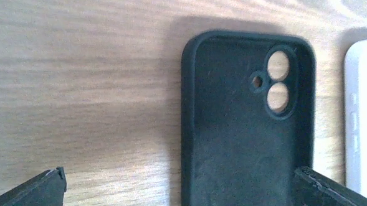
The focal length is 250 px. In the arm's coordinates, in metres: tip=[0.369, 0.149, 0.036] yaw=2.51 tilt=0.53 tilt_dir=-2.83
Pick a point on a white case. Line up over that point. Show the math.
White case: pixel (360, 118)
Spot straight below the gripper: (160, 164)
Gap right in the picture ≈ 0.128 m
Gap up in the picture ≈ 0.017 m
Picture right, in the arm's axes = (cos(yaw), sin(yaw)) = (cos(2.51), sin(2.51)) = (-0.807, 0.590)
Picture up, in the arm's axes = (-sin(yaw), cos(yaw)) = (-0.590, -0.807)
Move = gap right × picture right + gap up × picture up = 0.128 × (-0.807, 0.590) + 0.017 × (-0.590, -0.807) = (-0.113, 0.062) m
New position = tip + move = (0.369, 0.149) + (-0.113, 0.062) = (0.256, 0.211) m
Distance to move = √((-0.113)² + 0.062²) = 0.129 m
Lined up to begin with (within 0.02 m)? 0.129 ≥ 0.02, so no
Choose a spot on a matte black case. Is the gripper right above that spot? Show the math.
Matte black case: pixel (245, 149)
Spot straight below the gripper: (160, 164)
Gap right in the picture ≈ 0.047 m
Gap up in the picture ≈ 0.003 m
Picture right, in the arm's axes = (cos(yaw), sin(yaw)) = (cos(2.51), sin(2.51)) = (-0.807, 0.590)
Picture up, in the arm's axes = (-sin(yaw), cos(yaw)) = (-0.590, -0.807)
Move = gap right × picture right + gap up × picture up = 0.047 × (-0.807, 0.590) + 0.003 × (-0.590, -0.807) = (-0.040, 0.025) m
New position = tip + move = (0.369, 0.149) + (-0.040, 0.025) = (0.329, 0.174) m
Distance to move = √((-0.040)² + 0.025²) = 0.047 m
Lined up (within 0.02 m)? 0.047 ≥ 0.02, so no
